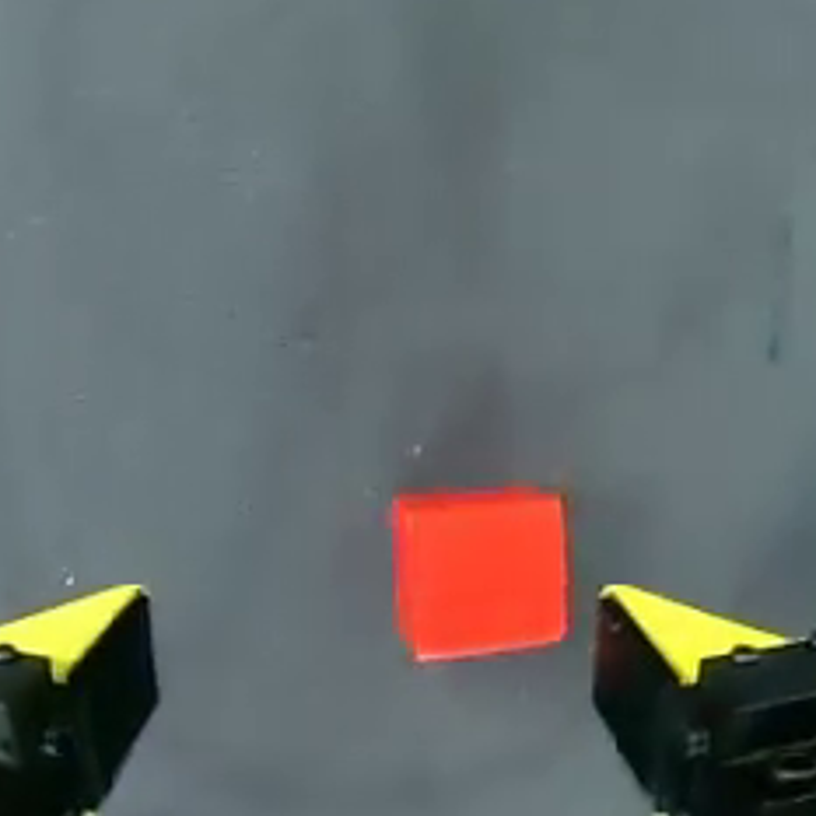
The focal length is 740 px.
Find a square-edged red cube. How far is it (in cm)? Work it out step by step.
Pixel: (485, 572)
Opposite edges: (397, 576), (565, 576)
Apparent span = 565 − 397 = 168 px
Real span ≈ 3.2 cm
Depth = focal length × real span / apparent span = 740 × 3.2 / 168 = 14.1 cm
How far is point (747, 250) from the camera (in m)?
0.180
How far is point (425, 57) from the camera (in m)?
0.175
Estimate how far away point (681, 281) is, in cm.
17.6
